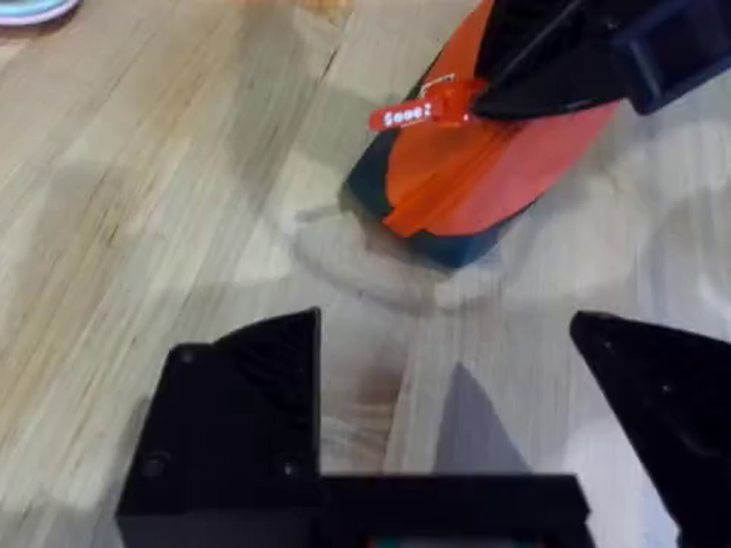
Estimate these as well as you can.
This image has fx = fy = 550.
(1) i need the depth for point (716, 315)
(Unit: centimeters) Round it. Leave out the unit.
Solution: 37
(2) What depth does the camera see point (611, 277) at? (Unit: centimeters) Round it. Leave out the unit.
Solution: 35
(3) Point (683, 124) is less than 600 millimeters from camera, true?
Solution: Yep.
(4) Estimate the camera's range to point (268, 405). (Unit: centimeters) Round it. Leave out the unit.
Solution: 16
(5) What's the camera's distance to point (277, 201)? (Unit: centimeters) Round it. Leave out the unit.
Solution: 28
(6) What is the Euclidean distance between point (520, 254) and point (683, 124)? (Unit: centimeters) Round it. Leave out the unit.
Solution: 24
